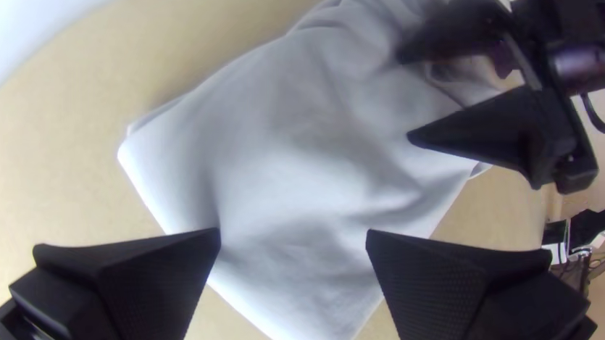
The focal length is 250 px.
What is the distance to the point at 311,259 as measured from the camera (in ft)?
0.379

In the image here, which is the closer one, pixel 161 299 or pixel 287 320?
pixel 161 299

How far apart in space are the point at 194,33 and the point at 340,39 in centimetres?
12.9

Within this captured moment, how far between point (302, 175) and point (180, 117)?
0.066 metres

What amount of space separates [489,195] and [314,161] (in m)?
0.267

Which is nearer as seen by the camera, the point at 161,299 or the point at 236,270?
the point at 161,299

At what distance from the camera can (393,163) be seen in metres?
0.149

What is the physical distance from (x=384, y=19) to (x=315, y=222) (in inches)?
6.92

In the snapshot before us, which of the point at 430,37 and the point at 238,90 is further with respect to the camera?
the point at 430,37

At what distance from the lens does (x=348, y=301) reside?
0.116 metres

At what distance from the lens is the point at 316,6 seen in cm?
23.8

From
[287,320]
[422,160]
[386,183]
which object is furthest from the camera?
[422,160]

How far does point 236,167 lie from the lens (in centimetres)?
11.4

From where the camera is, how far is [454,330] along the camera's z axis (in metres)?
0.048

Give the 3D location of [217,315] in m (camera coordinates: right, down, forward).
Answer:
(-0.054, 0.095, 0.137)

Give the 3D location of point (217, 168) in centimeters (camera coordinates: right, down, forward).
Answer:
(-4.0, -0.1, 11.1)

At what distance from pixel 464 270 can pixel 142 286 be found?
0.270 feet

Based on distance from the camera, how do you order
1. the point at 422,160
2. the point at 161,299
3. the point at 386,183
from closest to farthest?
the point at 161,299, the point at 386,183, the point at 422,160

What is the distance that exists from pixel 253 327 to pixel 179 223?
0.299ft

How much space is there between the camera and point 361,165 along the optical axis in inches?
5.22

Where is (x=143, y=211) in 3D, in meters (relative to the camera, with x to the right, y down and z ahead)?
(-0.104, 0.027, 0.139)

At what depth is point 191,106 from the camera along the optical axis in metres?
0.112

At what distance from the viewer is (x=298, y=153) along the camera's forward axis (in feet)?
0.394
